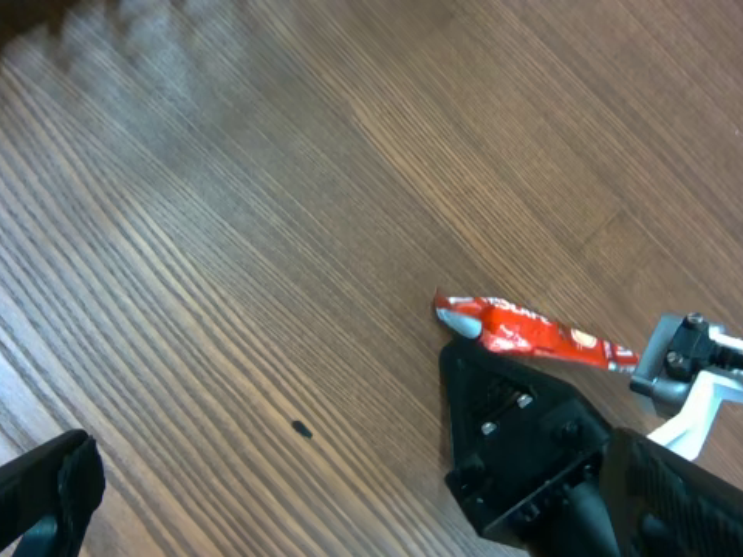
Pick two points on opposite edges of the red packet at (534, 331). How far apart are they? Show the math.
Real size ≈ 2.3 cm
Edge pixels: (527, 354), (540, 316)
Size in pixels = √((540 - 527)² + (354 - 316)²) = 40 px
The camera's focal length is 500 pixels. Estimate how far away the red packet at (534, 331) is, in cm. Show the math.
Depth = focal length · real size / size in pixels = 500 · 2.3 / 40 = 28.8 cm
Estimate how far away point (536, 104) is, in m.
0.318
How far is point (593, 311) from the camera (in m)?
0.312
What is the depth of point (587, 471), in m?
0.190
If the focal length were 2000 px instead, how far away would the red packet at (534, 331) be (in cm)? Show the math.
Depth = focal length · real size / size in pixels = 2000 · 2.3 / 40 = 115.0 cm
